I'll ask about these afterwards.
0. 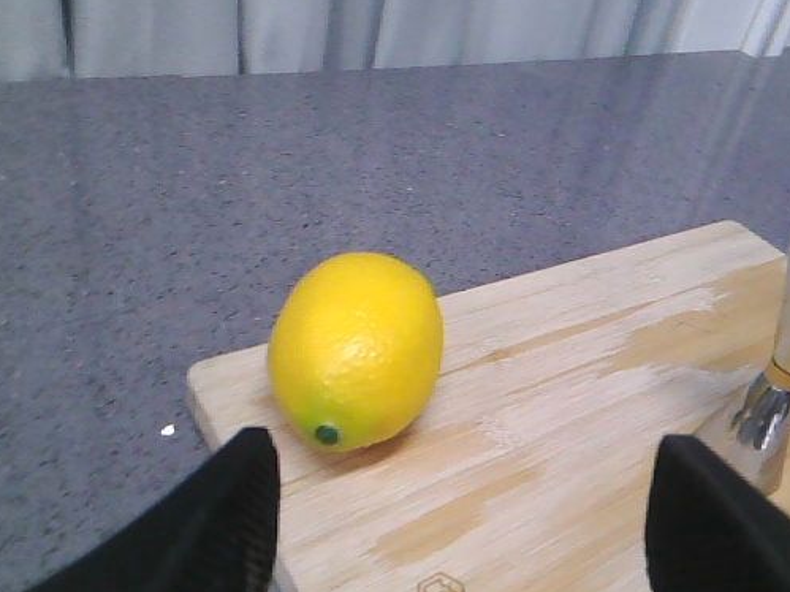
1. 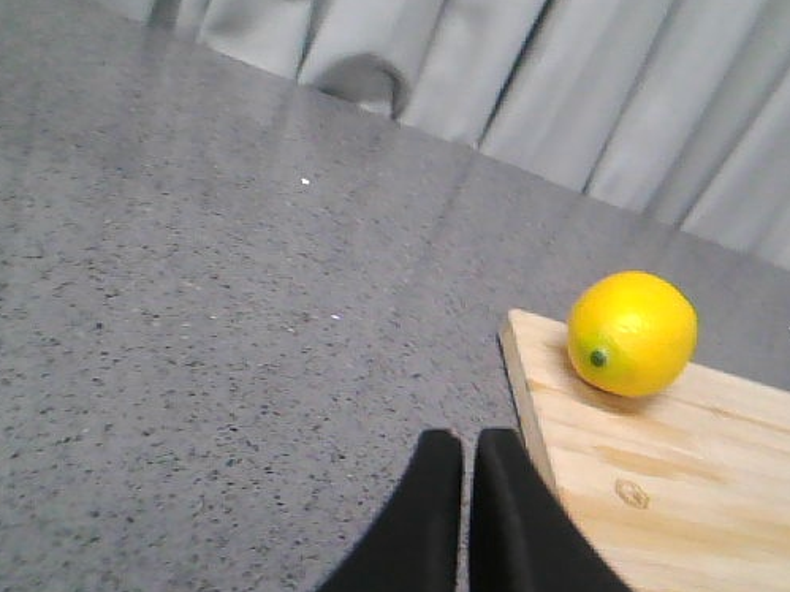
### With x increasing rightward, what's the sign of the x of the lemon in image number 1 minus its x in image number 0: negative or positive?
Positive

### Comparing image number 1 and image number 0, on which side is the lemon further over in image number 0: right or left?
Left

